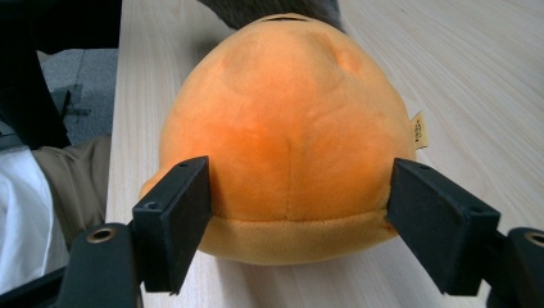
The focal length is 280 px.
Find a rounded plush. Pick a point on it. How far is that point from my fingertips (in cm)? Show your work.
Where the fingertips would meet: at (293, 170), depth ≈ 11.2 cm
Rounded plush: at (289, 109), depth ≈ 9.0 cm
Forward = object depth − fingertip depth = 9.0 − 11.2 = -2.2 cm
Right of the fingertips ≈ -0.3 cm
Down from the fingertips ≈ -2.1 cm
Total distance = √(forward² + right² + down²) = √((-2.2)² + (-0.3)² + (-2.1)²) = 3.1 cm
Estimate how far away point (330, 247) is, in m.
0.096
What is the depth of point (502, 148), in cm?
21.1
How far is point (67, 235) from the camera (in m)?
0.271
